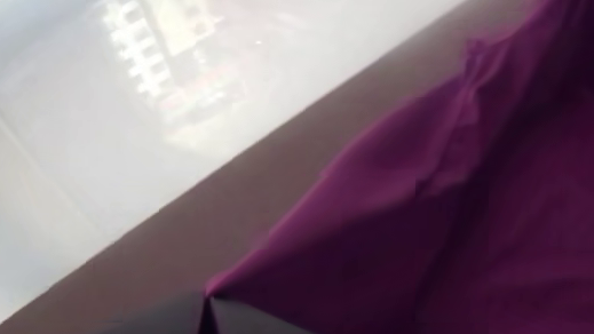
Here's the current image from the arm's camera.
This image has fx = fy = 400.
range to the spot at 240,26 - 45.1cm
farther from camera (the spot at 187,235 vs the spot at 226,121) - The spot at 226,121
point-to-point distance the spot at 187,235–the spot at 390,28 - 46.2cm
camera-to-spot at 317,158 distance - 34.1cm
